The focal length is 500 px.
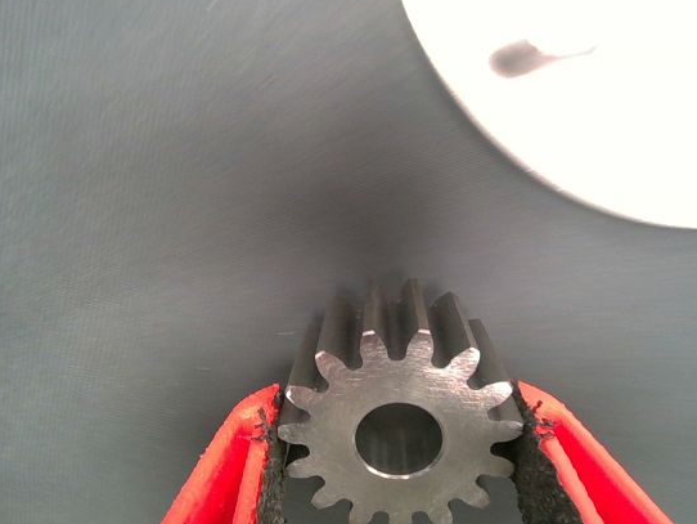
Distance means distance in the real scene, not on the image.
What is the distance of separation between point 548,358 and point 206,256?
8.2cm

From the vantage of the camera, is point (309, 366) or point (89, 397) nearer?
point (309, 366)

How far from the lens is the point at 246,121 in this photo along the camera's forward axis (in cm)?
10.3

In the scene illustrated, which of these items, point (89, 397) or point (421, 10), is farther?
point (89, 397)

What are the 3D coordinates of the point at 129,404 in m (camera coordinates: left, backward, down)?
(0.055, -0.122, 0.036)

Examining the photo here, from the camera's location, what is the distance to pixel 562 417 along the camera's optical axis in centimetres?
7.7

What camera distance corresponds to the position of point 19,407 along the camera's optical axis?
0.123m

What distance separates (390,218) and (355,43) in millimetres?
35

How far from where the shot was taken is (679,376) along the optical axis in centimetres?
11.4

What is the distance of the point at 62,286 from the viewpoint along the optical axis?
0.114m

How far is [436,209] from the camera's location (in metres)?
0.106

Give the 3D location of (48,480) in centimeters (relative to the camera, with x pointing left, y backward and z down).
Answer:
(8.1, -12.9, 5.9)

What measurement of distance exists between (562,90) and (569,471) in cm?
6.6

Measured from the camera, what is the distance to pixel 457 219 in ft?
0.348

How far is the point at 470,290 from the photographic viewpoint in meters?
0.110

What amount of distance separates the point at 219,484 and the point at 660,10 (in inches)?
4.23

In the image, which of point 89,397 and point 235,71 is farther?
point 89,397

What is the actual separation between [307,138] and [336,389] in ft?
0.171

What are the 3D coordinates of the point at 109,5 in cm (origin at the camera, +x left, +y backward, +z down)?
(4.7, -9.8, -5.0)

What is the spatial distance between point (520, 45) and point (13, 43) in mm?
99

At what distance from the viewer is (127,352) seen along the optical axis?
0.387ft
